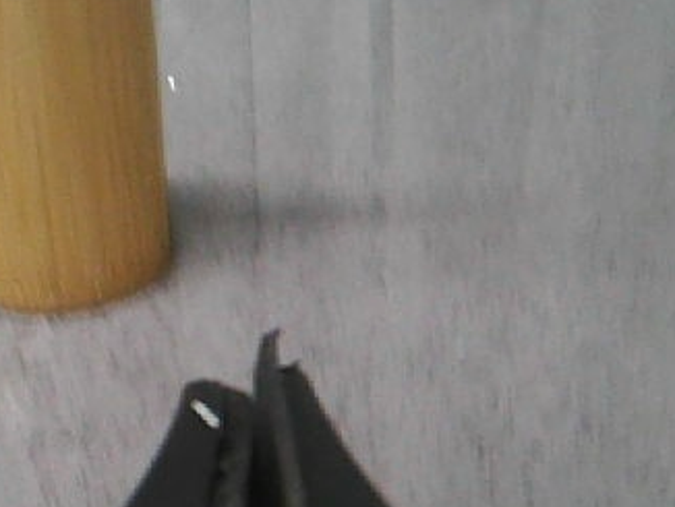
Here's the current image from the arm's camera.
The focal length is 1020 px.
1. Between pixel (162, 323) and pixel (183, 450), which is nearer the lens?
Pixel (183, 450) sits closer.
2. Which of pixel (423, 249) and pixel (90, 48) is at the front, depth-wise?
Pixel (90, 48) is in front.
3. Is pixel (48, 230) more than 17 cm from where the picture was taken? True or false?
True
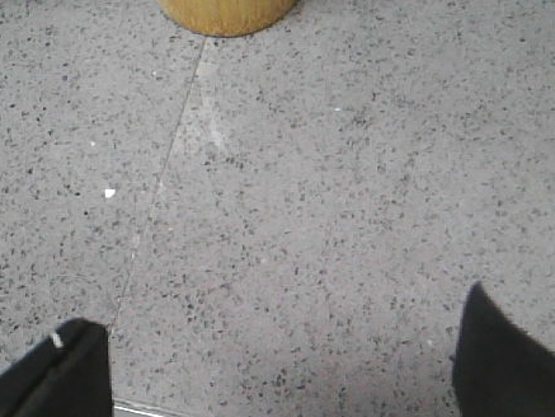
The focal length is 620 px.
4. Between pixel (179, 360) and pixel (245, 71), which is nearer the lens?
Pixel (179, 360) sits closer.
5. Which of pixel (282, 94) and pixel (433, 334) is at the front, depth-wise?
Pixel (433, 334) is in front.
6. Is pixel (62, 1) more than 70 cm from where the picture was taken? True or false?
False
